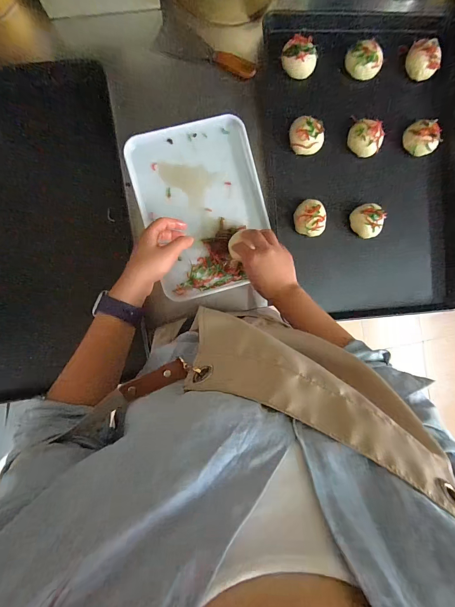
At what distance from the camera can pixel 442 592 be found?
0.151m

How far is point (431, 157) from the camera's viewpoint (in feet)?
2.039

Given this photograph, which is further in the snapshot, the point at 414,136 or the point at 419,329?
the point at 419,329

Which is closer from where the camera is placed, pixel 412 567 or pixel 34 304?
pixel 412 567

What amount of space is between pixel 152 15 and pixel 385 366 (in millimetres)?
745

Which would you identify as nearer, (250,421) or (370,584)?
(370,584)

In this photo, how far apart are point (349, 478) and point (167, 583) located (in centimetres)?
11.9

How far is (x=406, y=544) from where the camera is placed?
16.6 centimetres

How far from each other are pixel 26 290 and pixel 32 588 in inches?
26.80

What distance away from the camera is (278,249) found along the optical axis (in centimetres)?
50.9

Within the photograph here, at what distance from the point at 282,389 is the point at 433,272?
1.939ft

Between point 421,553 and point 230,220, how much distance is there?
0.550 meters

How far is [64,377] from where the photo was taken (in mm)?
365

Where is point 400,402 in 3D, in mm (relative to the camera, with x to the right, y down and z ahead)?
(157, 89, 273)

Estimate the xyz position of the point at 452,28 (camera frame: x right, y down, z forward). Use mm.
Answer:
(430, -525, 578)

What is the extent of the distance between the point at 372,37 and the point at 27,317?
0.925 metres

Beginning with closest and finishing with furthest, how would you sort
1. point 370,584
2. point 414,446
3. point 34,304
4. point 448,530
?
point 370,584 → point 448,530 → point 414,446 → point 34,304

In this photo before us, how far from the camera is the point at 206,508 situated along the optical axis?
165mm

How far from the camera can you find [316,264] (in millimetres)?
784

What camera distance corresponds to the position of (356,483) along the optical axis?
0.624 ft

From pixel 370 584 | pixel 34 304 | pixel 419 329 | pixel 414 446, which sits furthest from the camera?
pixel 419 329

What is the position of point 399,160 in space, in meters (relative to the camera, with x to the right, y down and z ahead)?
(0.371, -0.309, 0.653)

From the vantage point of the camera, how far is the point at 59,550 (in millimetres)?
148
